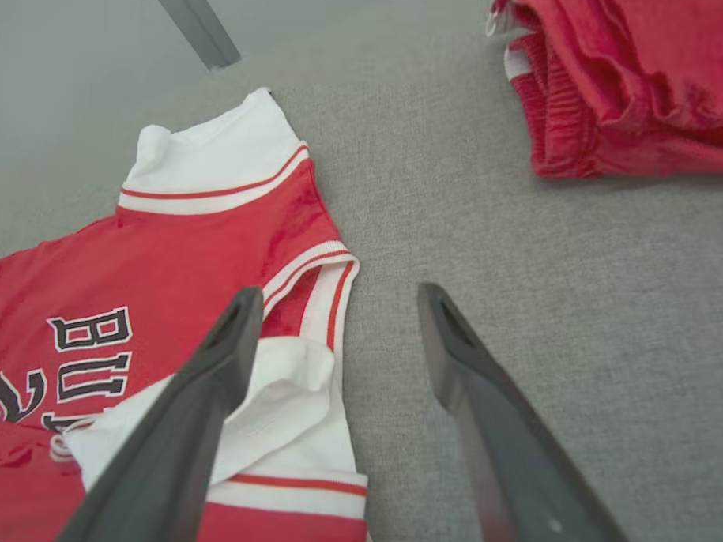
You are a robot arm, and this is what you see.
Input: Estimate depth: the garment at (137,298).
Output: Looks like 238 mm.
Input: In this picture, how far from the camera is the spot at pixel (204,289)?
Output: About 226 mm from the camera.
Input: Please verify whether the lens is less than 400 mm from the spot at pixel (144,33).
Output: No.
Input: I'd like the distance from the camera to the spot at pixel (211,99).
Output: Estimated at 355 mm.
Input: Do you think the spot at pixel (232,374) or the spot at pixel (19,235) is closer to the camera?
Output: The spot at pixel (232,374) sits closer.
